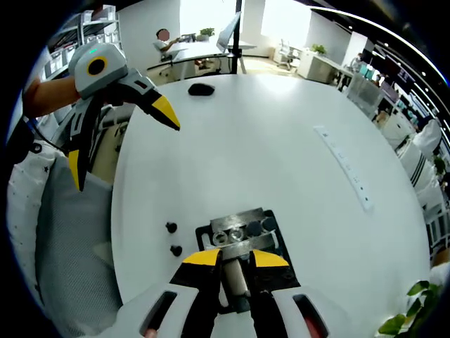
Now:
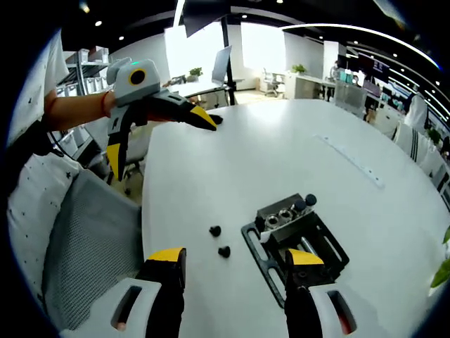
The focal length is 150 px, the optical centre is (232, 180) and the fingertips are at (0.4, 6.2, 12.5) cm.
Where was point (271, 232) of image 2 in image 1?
[217, 248]
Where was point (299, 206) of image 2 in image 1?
[251, 231]
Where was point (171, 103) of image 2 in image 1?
[135, 91]
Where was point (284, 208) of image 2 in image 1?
[238, 224]
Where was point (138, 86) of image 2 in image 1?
[98, 76]
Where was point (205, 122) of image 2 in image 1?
[167, 119]
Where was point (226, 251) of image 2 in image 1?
[178, 250]
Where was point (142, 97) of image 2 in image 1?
[106, 85]
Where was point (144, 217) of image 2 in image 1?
[114, 201]
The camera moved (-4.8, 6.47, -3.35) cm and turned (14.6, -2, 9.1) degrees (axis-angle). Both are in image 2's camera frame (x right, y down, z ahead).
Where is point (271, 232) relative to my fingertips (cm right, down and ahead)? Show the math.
Match in image 1: (217, 248)
Lens distortion: small
With the camera's turn undone = (217, 248) rotated by (-14.6, 2, -9.1) degrees = (236, 303)
Disparity in y = 303 - 232 = 71 px
Pixels from centre = 303 - 180 = 123 px
Depth = (focal length × move down - pixels from centre × move ahead) / disparity = (150 × 6.47 - 123 × (-3.35)) / 71 = (970.5 - (-412.05)) / 71 = 1382.55 / 71 = 19.5 cm
Right of the camera ≈ 5.4 cm
Down from the camera ≈ 7.2 cm
From the fingertips = (right, down, depth) - fingertips = (5.4, 7.2, 19.5) - (0.4, 6.2, 12.5) = (5.0, 1.0, 7.0) cm
If I closed now, would that point be between the fingertips? no
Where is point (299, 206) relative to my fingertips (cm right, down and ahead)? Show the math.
Match in image 1: (251, 231)
Lens distortion: small
With the camera's turn undone = (251, 231) rotated by (-14.6, 2, -9.1) degrees = (271, 274)
Disparity in y = 274 - 206 = 68 px
Pixels from centre = 274 - 180 = 94 px
Depth = (focal length × move down - pixels from centre × move ahead) / disparity = (150 × 6.47 - 94 × (-3.35)) / 68 = (970.5 - (-314.9)) / 68 = 1285.4 / 68 = 18.9 cm
Right of the camera ≈ 9.1 cm
Down from the camera ≈ 3.5 cm
From the fingertips = (right, down, depth) - fingertips = (9.1, 3.5, 18.9) - (0.4, 6.2, 12.5) = (8.7, -2.7, 6.4) cm
If I closed now, would that point be between the fingertips? no
